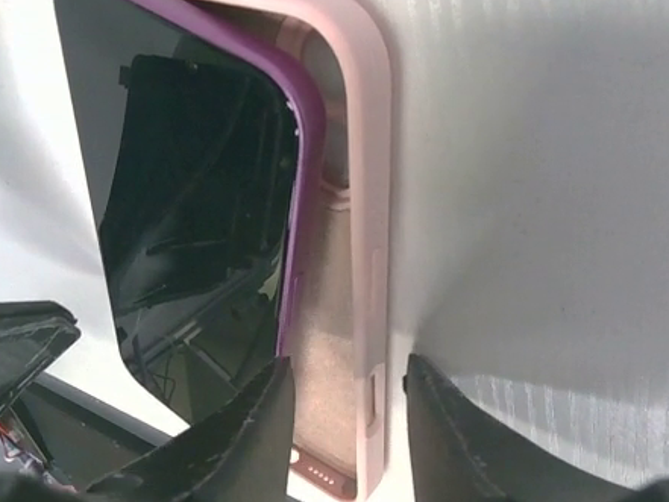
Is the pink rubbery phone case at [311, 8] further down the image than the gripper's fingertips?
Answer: no
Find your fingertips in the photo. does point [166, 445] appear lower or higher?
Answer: lower
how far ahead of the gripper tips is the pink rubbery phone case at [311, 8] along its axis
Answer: 2.0 cm
